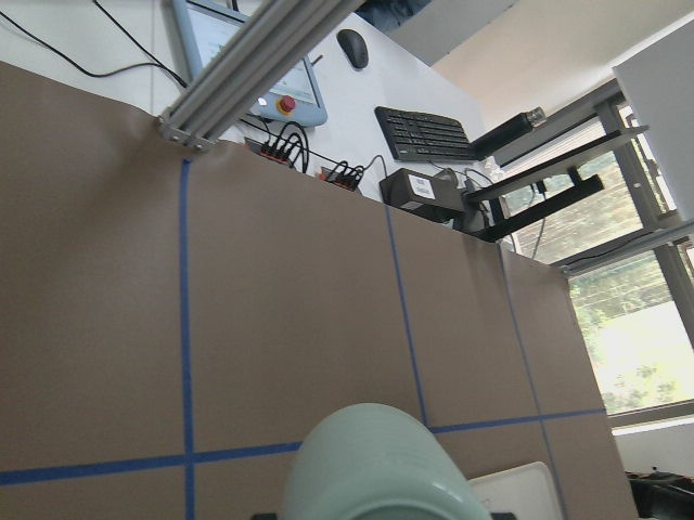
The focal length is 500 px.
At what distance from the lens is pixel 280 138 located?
0.893 meters

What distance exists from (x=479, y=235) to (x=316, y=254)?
0.487m

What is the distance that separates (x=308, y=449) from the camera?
0.166 metres

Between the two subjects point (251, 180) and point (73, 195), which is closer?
point (73, 195)

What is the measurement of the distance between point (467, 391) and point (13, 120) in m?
0.774

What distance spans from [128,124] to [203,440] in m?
0.382

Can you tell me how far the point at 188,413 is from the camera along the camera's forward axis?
0.528 metres

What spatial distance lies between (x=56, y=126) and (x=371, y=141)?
72.5 cm

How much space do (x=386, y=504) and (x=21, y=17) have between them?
780 millimetres

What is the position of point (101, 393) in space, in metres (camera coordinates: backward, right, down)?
(-0.477, -0.233, 0.125)

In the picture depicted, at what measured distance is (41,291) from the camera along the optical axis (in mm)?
470

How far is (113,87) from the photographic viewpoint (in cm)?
71.4

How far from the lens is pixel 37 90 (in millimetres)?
536

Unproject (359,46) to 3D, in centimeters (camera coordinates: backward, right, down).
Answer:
(-123.8, 3.1, -53.2)

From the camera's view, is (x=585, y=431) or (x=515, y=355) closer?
(x=515, y=355)

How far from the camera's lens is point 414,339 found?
84.2 cm

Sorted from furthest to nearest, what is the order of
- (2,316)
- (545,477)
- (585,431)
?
(585,431) → (545,477) → (2,316)

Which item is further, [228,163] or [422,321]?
[422,321]

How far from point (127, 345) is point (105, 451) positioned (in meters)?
0.103

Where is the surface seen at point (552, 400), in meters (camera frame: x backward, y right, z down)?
(-1.093, 0.447, 0.301)

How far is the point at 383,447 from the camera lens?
0.145 meters

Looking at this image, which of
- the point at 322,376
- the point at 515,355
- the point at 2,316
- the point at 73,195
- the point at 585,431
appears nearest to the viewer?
the point at 2,316

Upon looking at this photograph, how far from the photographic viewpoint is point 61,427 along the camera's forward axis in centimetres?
44.4
